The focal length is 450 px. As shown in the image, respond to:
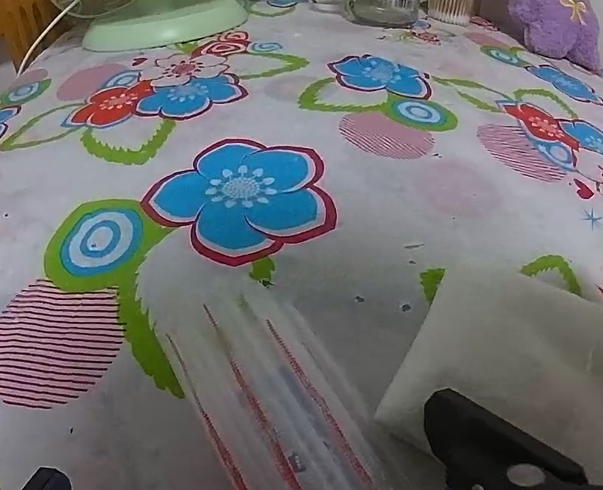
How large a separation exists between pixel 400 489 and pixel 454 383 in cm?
3.3

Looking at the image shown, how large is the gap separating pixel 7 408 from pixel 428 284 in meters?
0.155

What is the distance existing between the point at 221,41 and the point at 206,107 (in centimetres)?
15.0

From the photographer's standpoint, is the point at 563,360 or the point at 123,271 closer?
the point at 563,360

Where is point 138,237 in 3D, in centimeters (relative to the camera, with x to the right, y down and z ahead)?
(-6.7, -0.5, 17.9)

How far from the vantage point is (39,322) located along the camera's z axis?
0.145m

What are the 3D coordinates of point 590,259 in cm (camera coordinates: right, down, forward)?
(13.8, -0.1, 18.4)

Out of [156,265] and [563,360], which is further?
[156,265]

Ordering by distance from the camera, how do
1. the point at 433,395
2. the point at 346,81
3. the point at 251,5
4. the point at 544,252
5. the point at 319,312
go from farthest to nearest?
the point at 251,5 → the point at 346,81 → the point at 544,252 → the point at 319,312 → the point at 433,395

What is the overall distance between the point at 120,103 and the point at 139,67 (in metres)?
0.073

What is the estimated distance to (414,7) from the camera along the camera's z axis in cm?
42.1

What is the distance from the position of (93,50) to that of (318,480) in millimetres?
430

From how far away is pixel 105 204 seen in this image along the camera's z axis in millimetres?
196

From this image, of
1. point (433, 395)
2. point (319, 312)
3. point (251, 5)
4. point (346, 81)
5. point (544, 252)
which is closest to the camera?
point (433, 395)

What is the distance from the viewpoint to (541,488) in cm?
6.0

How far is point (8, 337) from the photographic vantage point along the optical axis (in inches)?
5.47

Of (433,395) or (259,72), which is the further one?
(259,72)

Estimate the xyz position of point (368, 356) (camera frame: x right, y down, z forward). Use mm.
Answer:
(22, 35, 140)

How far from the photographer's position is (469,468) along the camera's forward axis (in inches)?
2.99

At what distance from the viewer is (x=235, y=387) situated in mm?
130

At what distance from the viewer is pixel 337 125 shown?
251mm

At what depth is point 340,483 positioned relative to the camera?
0.109 metres

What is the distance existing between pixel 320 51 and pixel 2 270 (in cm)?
29.2
